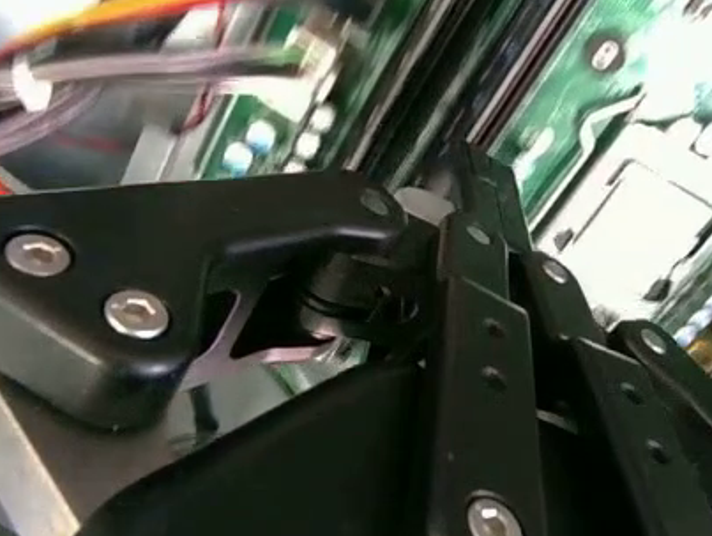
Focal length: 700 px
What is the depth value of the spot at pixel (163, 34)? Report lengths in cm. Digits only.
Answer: 14.7
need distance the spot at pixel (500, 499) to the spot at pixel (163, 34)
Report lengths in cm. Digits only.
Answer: 11.9
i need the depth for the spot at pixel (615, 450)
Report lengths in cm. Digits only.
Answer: 8.2
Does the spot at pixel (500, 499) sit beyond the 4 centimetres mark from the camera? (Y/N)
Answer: Y
